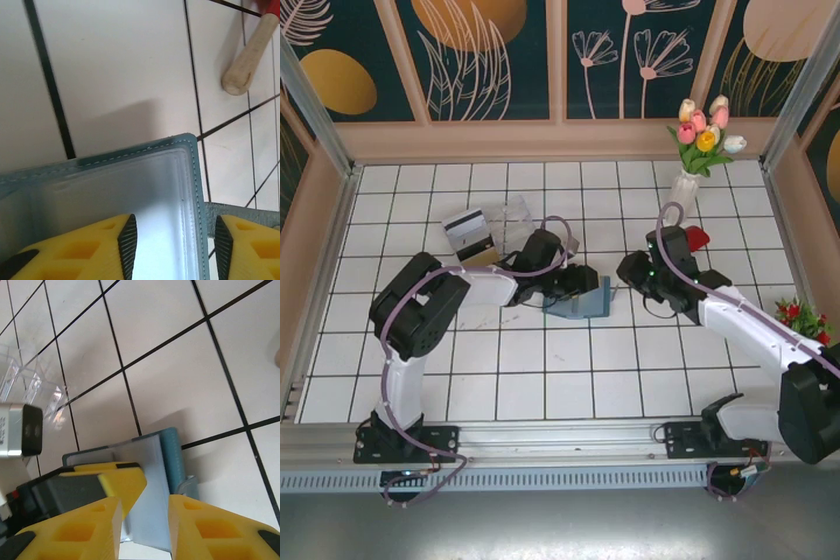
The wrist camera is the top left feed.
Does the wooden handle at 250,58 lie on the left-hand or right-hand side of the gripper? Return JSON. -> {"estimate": "right"}
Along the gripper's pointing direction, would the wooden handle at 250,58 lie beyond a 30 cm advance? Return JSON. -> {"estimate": false}
